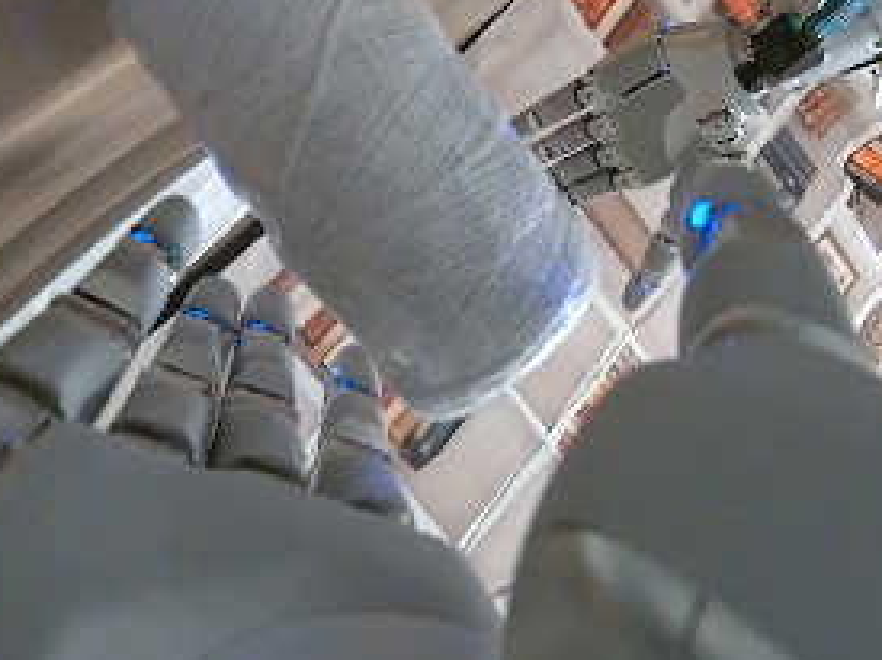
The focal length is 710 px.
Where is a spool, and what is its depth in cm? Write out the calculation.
Pixel: (280, 30)
Endpoints: (249, 199), (454, 52)
Size in pixels = √((454 − 249)² + (199 − 52)²) = 252 px
Actual size ≈ 4.4 cm
Distance from the camera = focal length × actual size / size in pixels = 710 × 4.4 / 252 = 12.4 cm
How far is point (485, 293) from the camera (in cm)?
12.3
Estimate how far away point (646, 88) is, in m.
0.47
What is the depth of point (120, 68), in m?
0.17
